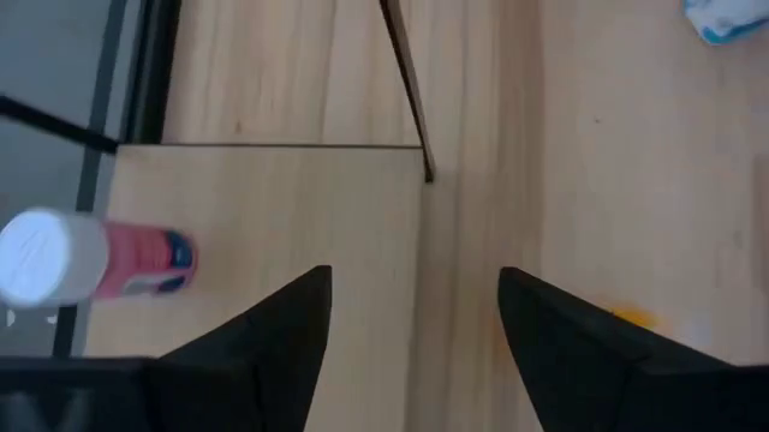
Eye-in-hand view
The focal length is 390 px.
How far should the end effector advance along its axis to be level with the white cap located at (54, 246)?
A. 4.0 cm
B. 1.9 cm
A
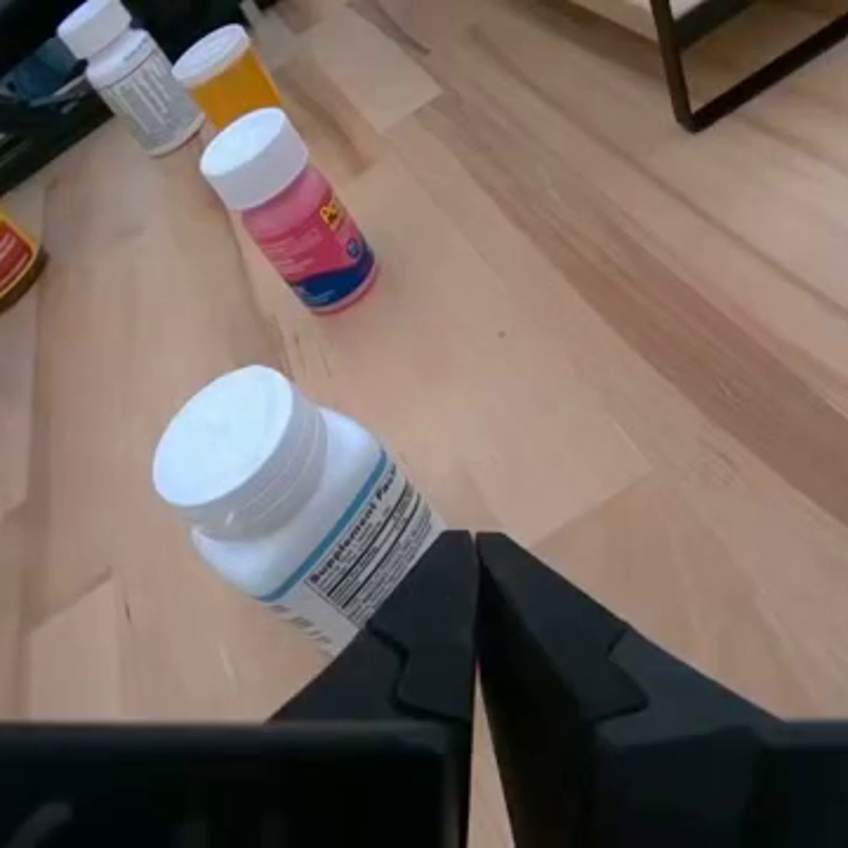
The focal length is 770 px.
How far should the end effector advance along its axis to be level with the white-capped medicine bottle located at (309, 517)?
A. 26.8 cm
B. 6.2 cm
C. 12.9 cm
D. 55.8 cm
B
